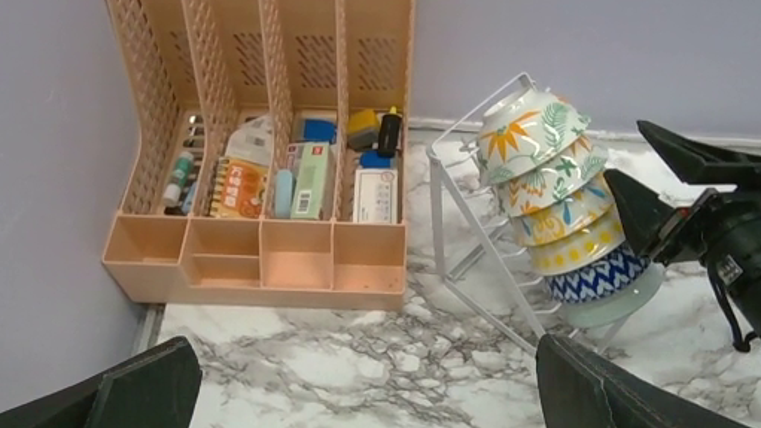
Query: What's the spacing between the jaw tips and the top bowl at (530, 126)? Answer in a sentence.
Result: The distance separating the top bowl at (530, 126) from the fingertips is 0.421m.
